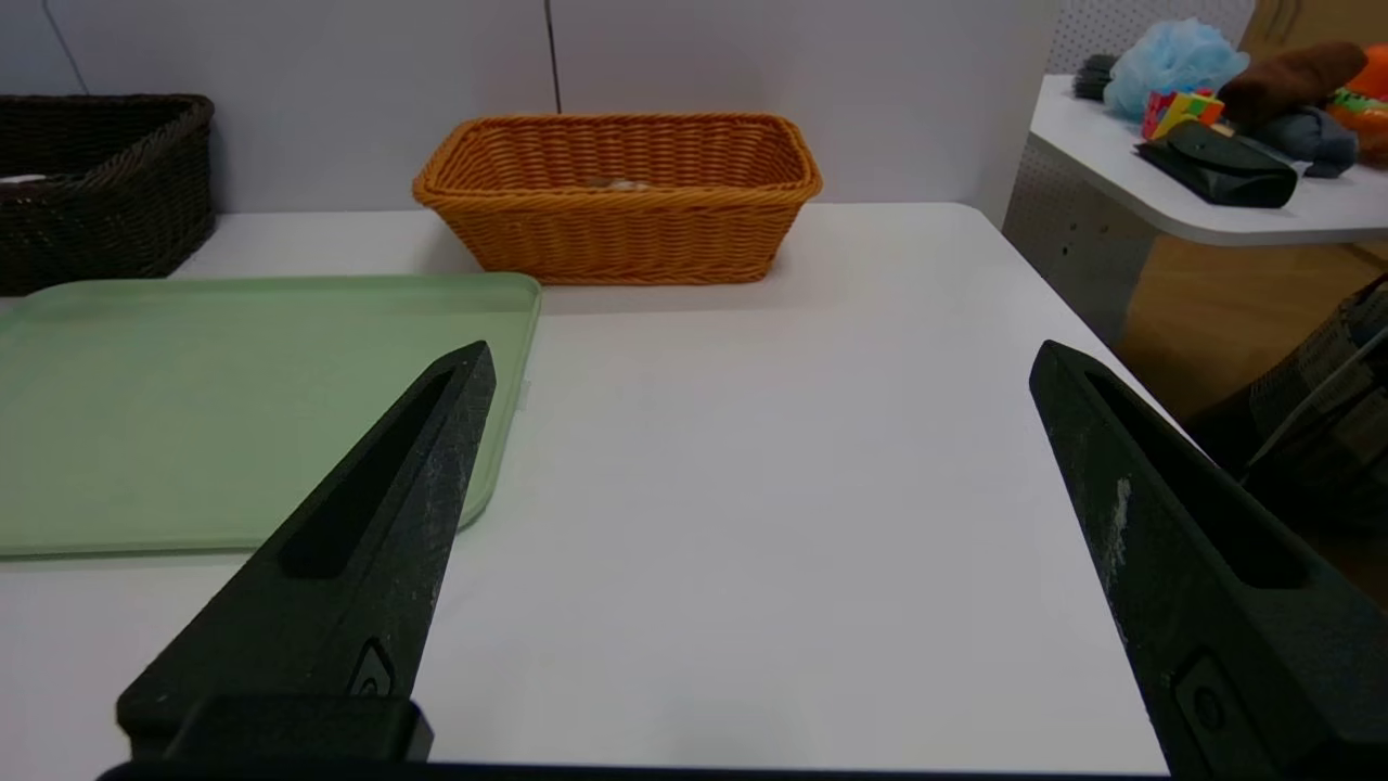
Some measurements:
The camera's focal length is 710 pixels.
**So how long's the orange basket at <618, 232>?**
26.8 centimetres

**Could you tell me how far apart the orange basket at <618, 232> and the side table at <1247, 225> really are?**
59.1 centimetres

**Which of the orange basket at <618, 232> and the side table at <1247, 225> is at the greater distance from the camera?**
the side table

